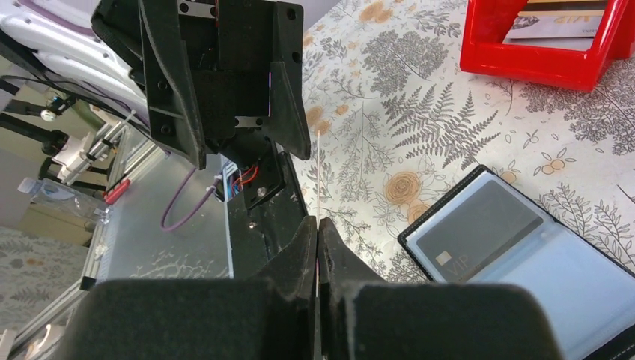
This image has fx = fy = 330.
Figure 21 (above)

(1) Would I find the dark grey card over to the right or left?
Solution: Right
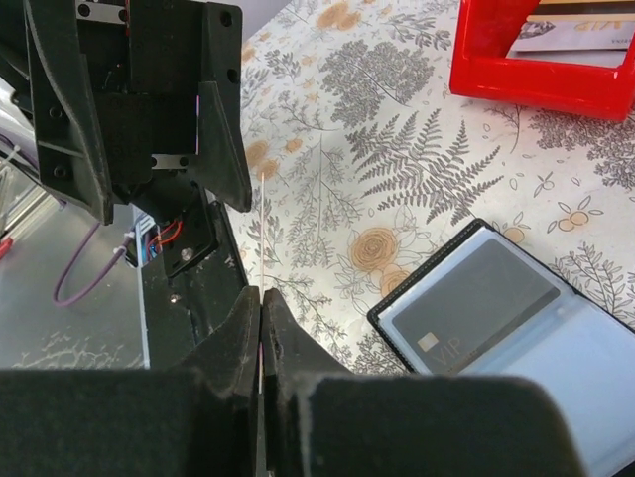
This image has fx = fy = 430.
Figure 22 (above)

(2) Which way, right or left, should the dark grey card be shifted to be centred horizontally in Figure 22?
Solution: Left
